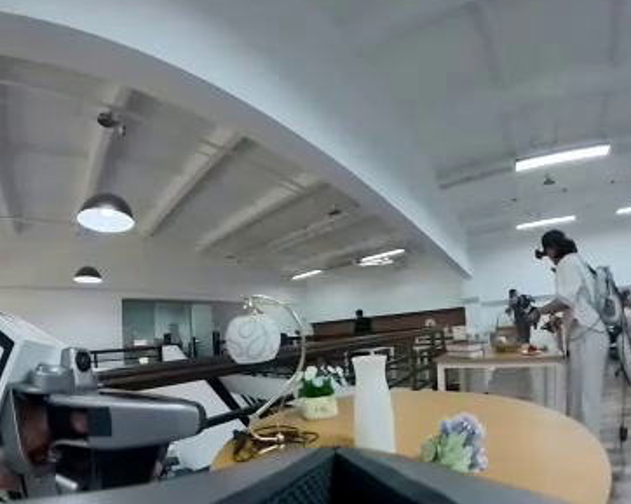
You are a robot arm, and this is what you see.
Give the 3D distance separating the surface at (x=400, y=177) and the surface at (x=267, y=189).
The surface at (x=267, y=189) lies at a distance from the surface at (x=400, y=177) of about 2.49 meters.
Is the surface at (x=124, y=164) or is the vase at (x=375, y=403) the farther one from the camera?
Ranking the surface at (x=124, y=164) and the vase at (x=375, y=403) by depth, the farther comes out as the surface at (x=124, y=164).
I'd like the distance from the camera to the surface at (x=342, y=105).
The scene depth at the surface at (x=342, y=105) is 2.03 meters.
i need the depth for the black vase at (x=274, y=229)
I'd need a view that shows the black vase, and this one doesn't.
